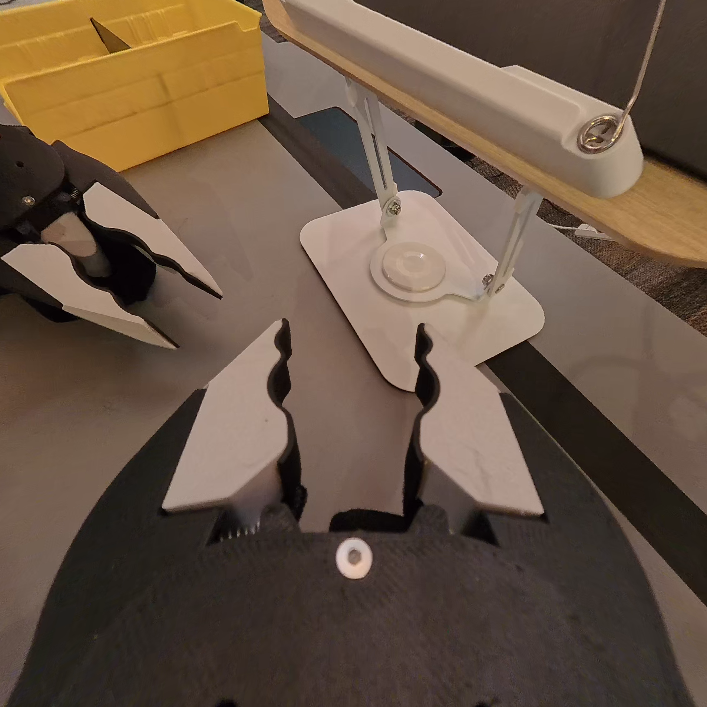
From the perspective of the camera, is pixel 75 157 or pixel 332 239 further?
pixel 332 239

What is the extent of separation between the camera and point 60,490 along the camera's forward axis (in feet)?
0.679

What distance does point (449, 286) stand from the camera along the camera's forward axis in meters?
0.284

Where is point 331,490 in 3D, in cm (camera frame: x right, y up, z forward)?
(-1.5, -9.6, 20.8)

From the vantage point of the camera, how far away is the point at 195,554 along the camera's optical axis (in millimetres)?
50

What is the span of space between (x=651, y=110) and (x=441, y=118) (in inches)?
3.06

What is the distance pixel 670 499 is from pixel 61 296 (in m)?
0.420

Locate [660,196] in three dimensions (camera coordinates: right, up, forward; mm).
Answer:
(106, 54, 102)

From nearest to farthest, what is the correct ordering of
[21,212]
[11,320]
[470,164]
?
1. [21,212]
2. [11,320]
3. [470,164]

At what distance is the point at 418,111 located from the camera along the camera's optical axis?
14.8 centimetres

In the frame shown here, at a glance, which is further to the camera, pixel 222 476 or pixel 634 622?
pixel 222 476

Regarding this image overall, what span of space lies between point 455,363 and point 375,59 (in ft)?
0.507

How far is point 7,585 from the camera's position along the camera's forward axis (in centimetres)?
18.2

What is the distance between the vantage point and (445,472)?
0.222 ft

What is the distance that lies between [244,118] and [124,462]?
46.7 cm

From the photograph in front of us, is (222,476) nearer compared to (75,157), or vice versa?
(222,476)

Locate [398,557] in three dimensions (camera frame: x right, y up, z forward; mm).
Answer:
(8, -34, 50)

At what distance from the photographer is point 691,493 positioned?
0.679 ft

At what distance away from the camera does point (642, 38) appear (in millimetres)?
100

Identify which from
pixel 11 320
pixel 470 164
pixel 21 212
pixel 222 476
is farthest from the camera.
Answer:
pixel 470 164

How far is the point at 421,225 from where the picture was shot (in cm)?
32.8

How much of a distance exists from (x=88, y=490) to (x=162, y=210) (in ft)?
0.976

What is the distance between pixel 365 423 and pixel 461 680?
0.192 m
